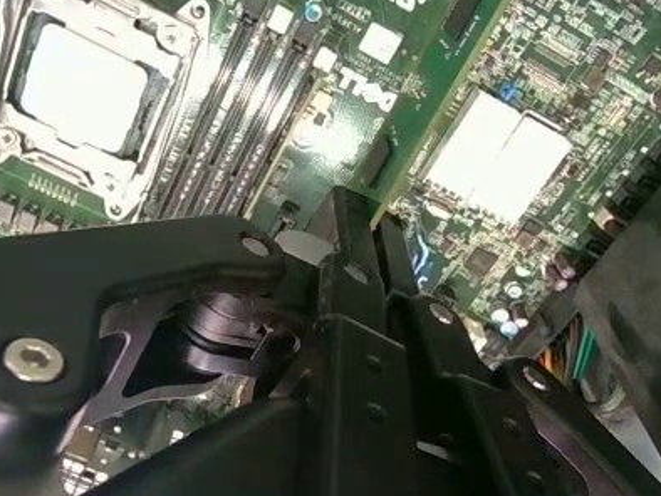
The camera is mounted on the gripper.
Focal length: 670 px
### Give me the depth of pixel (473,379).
About 104 millimeters

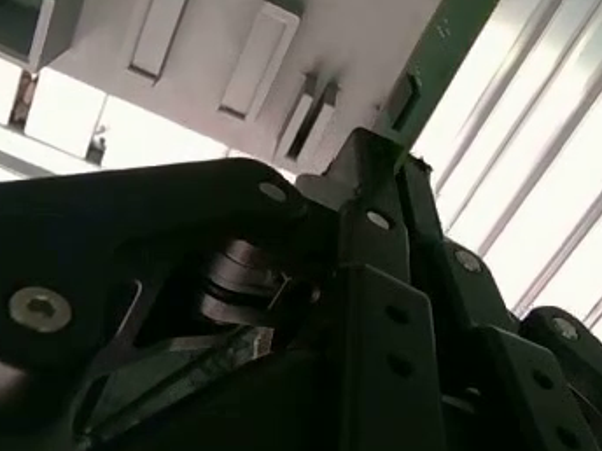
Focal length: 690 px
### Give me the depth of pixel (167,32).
About 302 millimeters

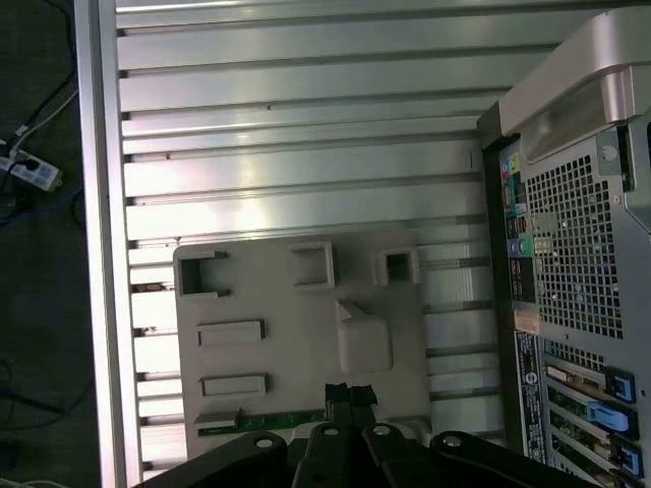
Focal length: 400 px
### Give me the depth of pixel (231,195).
About 368 millimeters

